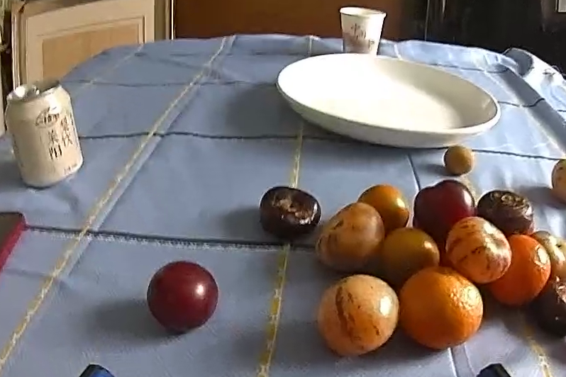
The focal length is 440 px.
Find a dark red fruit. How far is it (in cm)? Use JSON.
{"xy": [181, 296], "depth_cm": 22.8}
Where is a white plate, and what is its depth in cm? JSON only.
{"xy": [389, 101], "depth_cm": 51.0}
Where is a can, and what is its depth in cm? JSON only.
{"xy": [43, 134], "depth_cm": 33.0}
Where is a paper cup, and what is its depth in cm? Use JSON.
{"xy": [362, 30], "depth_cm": 61.7}
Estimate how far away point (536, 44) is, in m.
1.260
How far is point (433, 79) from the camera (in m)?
0.539
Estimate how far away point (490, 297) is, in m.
0.262
